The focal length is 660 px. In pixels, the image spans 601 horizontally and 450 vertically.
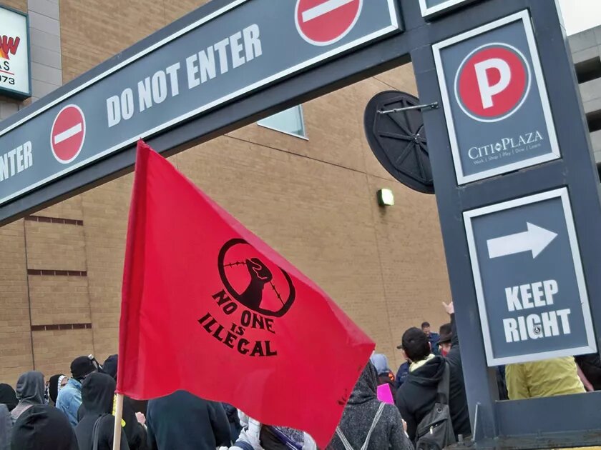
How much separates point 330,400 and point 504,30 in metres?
2.12

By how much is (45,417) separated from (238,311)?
1.46 m

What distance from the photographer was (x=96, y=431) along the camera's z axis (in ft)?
14.3

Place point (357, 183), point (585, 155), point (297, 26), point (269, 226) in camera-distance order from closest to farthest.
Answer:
point (585, 155), point (297, 26), point (269, 226), point (357, 183)

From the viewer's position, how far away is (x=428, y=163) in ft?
14.2

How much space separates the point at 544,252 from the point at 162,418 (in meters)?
3.08

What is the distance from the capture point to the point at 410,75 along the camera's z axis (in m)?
21.2

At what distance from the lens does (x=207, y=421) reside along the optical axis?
496 centimetres

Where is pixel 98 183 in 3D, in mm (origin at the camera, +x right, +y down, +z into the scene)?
(-1830, -373, 5949)

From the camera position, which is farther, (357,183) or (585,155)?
(357,183)

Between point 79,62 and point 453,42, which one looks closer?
point 453,42

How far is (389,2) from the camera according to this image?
13.0 feet

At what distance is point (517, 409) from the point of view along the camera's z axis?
324 centimetres

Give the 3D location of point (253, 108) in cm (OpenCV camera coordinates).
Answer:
(-34, -84, 474)

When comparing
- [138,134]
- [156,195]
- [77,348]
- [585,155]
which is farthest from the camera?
[77,348]

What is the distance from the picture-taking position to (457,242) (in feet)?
11.4

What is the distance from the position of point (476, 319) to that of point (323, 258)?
12.0 meters

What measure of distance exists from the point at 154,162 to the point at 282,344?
939 millimetres

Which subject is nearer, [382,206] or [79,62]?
[79,62]

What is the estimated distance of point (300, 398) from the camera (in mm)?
2775

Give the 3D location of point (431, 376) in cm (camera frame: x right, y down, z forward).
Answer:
(87, 101, 436)

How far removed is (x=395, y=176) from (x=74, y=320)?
7.55 metres

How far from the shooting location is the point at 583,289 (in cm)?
308
